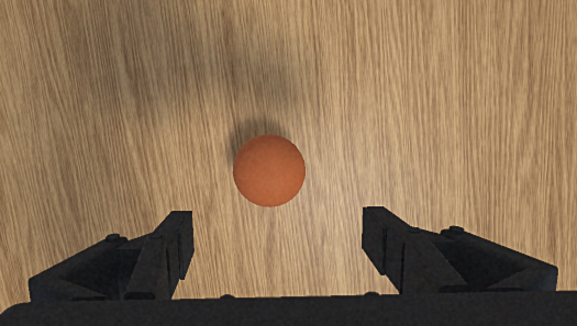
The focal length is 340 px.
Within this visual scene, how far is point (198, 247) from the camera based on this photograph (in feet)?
0.971

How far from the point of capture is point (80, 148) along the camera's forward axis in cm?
27.0

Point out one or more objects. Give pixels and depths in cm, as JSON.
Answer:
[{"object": "ball", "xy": [268, 170], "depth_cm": 23.1}]

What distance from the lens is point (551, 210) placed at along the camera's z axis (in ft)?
1.029

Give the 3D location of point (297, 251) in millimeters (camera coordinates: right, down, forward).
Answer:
(6, 78, 304)

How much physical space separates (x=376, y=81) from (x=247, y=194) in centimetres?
13.9

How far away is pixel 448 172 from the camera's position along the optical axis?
30.0 centimetres

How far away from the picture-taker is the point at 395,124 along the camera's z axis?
0.288 meters

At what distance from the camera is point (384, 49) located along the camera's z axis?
275mm

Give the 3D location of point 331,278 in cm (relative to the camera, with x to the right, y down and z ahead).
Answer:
(3.6, 10.2, 31.1)

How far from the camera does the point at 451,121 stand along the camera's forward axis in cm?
29.1

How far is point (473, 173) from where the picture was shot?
0.990 ft
